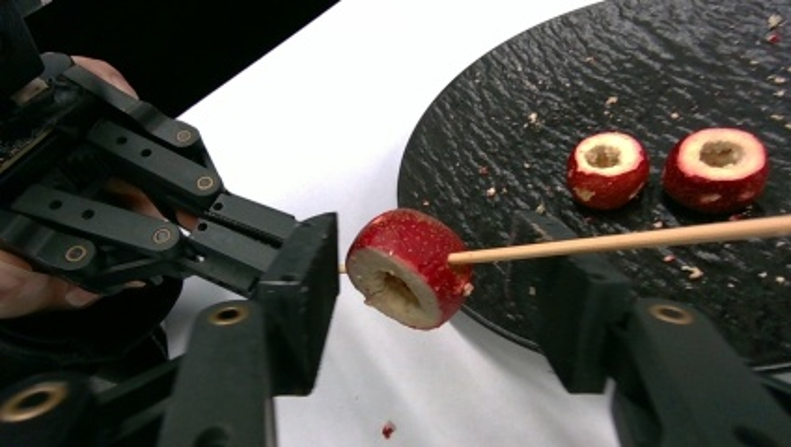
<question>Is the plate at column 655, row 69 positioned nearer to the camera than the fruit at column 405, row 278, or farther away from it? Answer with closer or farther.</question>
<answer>Farther</answer>
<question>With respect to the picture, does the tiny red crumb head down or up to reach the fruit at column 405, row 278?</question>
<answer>Up</answer>
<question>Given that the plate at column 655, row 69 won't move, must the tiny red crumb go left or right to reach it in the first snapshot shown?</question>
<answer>Right</answer>
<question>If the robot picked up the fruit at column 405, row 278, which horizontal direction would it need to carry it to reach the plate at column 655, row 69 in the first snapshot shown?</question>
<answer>Right</answer>
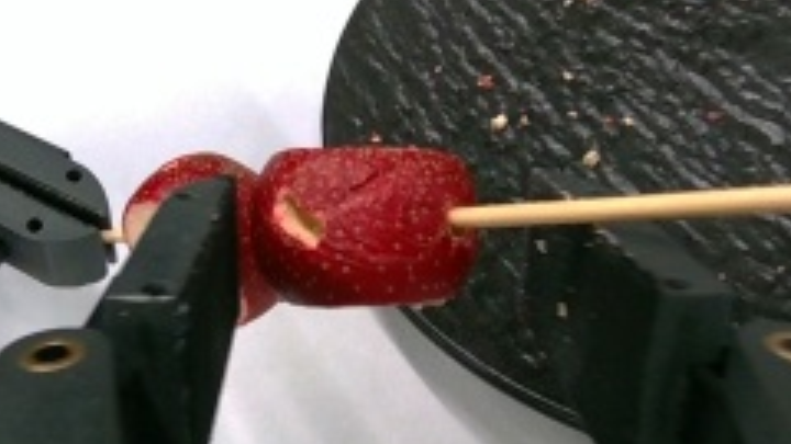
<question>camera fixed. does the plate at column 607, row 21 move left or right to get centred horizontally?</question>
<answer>Left</answer>
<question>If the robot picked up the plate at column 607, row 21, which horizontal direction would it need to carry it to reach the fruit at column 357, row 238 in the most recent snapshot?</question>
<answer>Left</answer>
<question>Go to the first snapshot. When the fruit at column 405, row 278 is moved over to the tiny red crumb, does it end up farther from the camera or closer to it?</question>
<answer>Farther</answer>
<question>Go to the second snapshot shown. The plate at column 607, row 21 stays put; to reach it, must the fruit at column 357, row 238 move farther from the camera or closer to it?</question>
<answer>Farther</answer>
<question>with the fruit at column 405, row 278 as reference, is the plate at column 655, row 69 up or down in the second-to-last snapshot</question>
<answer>Up</answer>
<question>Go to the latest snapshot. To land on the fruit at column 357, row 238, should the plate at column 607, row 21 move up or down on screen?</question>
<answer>Down</answer>
